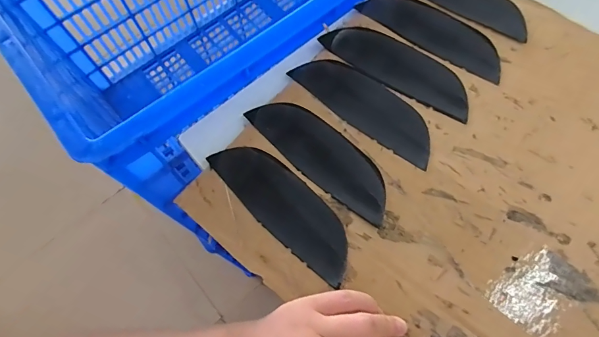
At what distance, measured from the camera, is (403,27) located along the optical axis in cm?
34.9

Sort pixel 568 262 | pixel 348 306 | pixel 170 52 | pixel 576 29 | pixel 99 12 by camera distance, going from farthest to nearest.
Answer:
pixel 170 52
pixel 99 12
pixel 576 29
pixel 568 262
pixel 348 306

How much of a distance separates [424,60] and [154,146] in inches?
10.06

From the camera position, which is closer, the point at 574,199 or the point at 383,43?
the point at 574,199

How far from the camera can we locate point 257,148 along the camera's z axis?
32.2 centimetres

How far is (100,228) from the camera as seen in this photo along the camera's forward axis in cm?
128.3

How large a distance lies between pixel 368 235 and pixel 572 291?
0.144m

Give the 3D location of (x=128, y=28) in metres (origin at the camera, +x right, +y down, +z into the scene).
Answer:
(-0.339, -0.277, 0.743)

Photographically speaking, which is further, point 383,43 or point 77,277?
point 77,277

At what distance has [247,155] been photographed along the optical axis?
0.318 m

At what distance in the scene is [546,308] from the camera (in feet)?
0.856

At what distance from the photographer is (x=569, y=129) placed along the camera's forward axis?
30.5 centimetres

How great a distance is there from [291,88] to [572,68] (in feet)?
0.806

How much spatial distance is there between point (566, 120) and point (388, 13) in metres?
0.180

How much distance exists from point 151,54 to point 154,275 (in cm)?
95.0

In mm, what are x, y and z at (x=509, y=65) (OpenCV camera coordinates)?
(186, -91, 332)

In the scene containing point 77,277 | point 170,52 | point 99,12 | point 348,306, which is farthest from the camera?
point 77,277

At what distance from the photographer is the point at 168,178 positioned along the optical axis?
39.7 cm

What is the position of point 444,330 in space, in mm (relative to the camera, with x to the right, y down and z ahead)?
(101, 112, 261)

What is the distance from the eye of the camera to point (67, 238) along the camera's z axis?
124.0cm

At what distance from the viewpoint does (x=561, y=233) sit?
10.90 inches

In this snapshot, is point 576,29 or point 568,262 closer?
point 568,262

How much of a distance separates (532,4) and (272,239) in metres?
0.327
